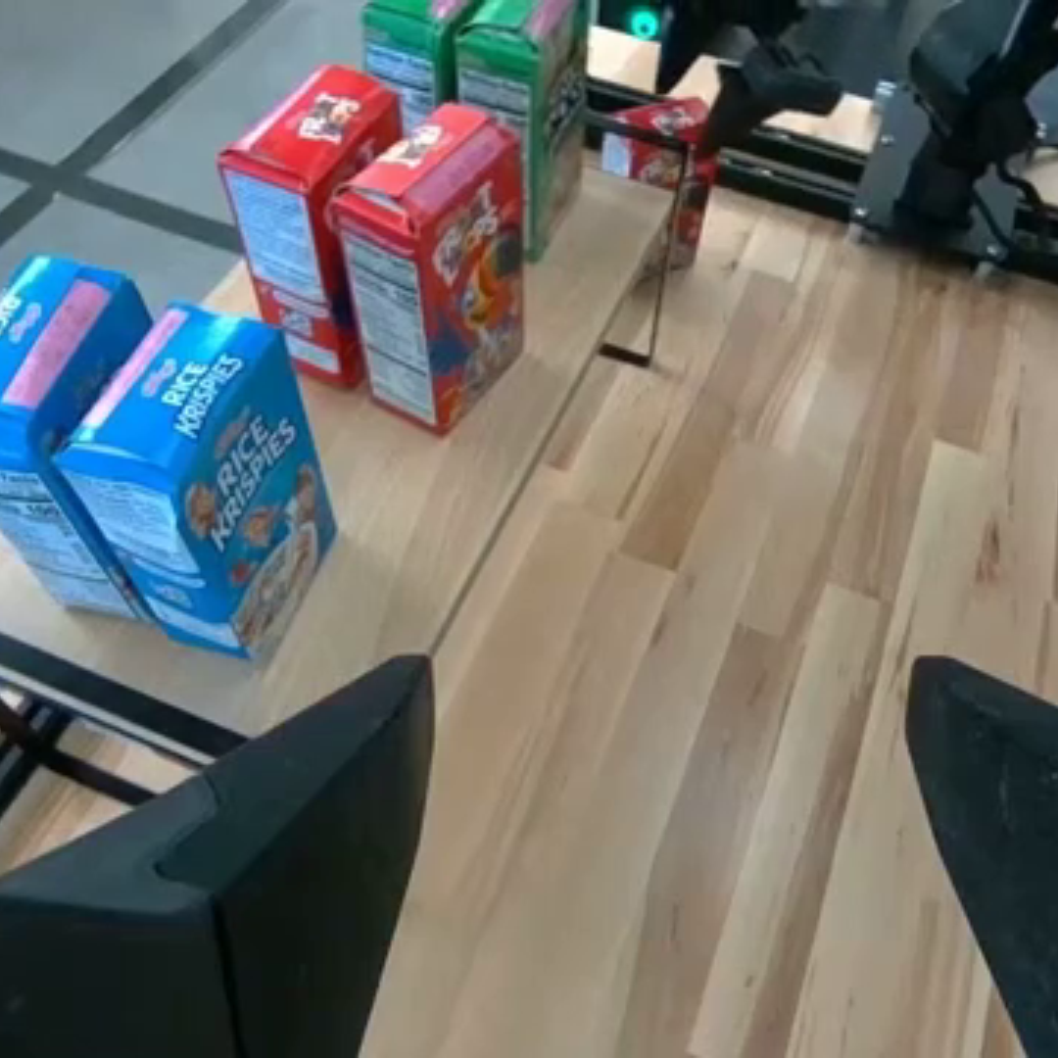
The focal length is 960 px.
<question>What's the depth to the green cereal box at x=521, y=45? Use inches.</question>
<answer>16.6 in.</answer>
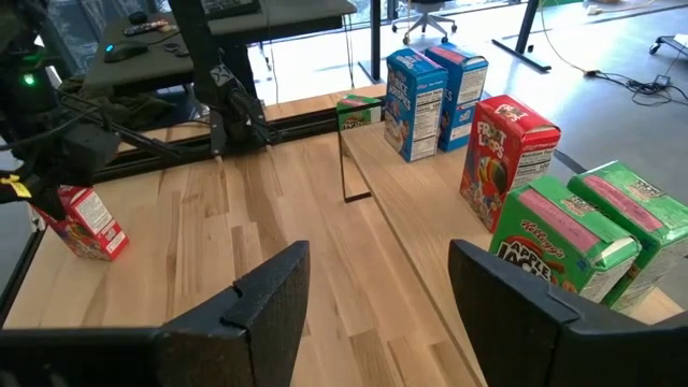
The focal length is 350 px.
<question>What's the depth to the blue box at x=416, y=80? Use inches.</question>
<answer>15.3 in.</answer>
